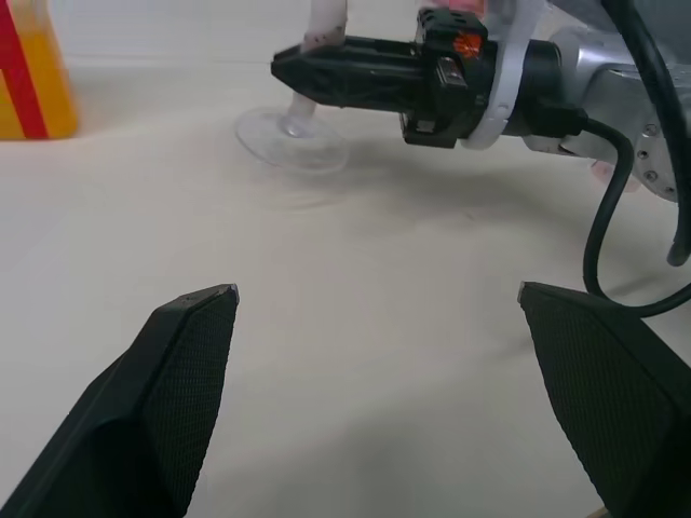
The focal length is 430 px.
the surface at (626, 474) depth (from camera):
66 mm
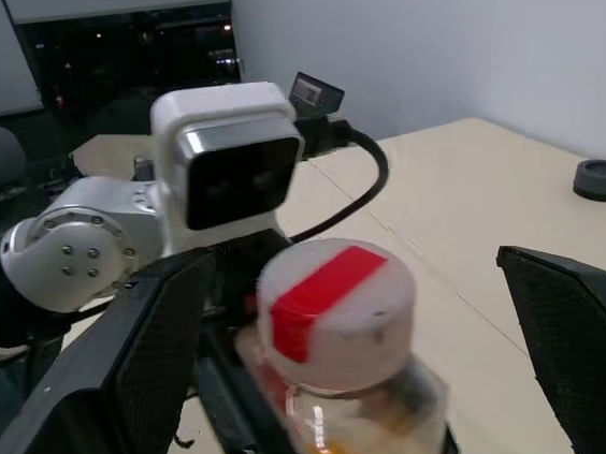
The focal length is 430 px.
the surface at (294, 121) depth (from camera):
155 mm
